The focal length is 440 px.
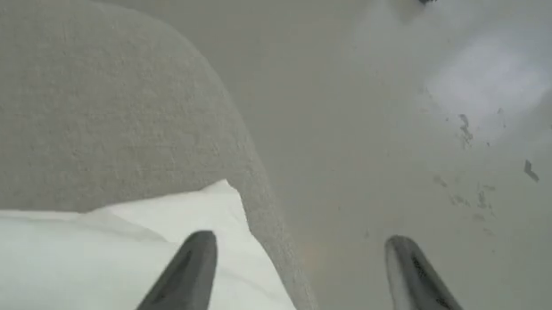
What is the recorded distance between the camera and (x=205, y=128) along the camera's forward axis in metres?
0.299

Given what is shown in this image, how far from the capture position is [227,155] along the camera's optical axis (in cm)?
29.7

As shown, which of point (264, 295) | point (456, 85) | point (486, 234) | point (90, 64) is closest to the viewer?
point (264, 295)

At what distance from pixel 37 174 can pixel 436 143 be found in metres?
0.998

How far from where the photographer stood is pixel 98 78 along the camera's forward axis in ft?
0.905

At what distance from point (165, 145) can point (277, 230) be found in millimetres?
89

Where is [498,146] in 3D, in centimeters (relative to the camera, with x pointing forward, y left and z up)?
(118.5, -60.7, 2.2)

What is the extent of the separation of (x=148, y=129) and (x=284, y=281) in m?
0.125

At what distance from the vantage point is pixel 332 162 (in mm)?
905

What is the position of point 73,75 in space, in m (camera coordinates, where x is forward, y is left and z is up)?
(0.269, 0.120, 0.047)

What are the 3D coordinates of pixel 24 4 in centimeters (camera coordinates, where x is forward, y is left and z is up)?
(28.5, 15.7, 9.4)

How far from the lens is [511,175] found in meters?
1.150

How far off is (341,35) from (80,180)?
3.180ft

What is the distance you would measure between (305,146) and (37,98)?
26.66 inches

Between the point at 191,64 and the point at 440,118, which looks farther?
the point at 440,118

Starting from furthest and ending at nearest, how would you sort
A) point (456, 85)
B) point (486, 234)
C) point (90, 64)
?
point (456, 85), point (486, 234), point (90, 64)

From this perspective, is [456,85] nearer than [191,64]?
No

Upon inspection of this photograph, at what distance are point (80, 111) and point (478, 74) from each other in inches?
50.49

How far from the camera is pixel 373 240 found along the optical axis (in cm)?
85.6

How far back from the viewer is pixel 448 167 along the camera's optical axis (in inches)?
41.59

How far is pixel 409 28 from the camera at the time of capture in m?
1.256

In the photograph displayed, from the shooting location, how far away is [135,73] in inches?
11.61
